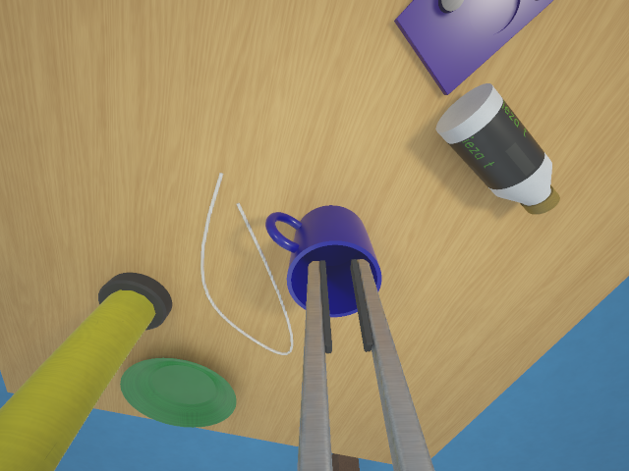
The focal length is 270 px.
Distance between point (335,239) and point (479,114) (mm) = 156
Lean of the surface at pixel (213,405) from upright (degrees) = 66
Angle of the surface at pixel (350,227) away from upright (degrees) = 1
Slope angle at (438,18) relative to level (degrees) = 1
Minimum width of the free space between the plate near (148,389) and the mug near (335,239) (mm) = 241
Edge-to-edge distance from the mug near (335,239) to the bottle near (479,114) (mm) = 115
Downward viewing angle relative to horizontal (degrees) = 62
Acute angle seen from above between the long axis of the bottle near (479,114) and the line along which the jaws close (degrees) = 42
